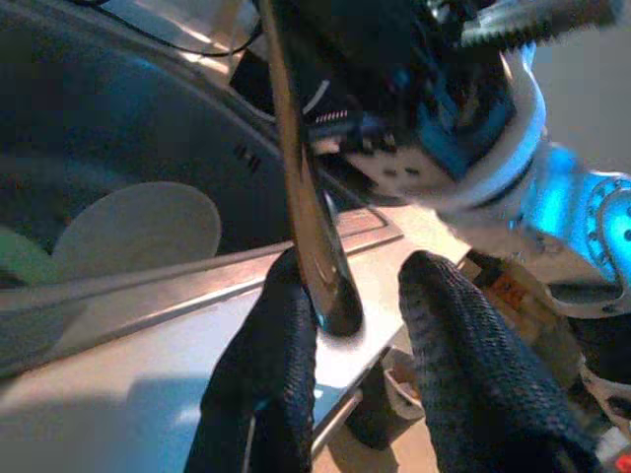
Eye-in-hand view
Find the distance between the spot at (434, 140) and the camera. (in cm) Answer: 12.2 cm.
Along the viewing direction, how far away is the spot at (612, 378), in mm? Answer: Estimated at 221 mm.
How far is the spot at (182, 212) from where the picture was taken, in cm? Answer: Close to 43.8 cm.
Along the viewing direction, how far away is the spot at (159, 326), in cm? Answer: 16.9 cm.
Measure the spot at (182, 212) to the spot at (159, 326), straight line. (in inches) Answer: It's about 11.4 in.
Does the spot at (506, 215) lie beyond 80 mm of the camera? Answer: Yes.
